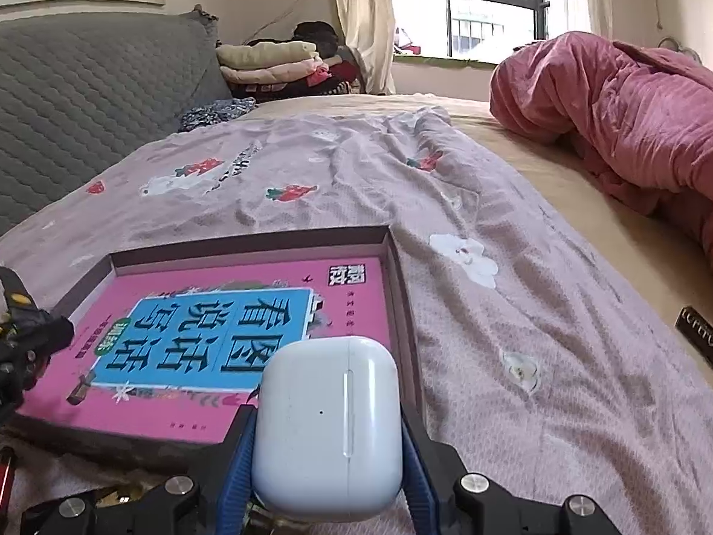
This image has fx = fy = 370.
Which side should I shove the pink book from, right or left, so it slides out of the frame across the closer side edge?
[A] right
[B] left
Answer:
[A]
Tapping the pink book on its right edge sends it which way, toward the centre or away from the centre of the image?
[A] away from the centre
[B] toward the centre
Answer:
[A]
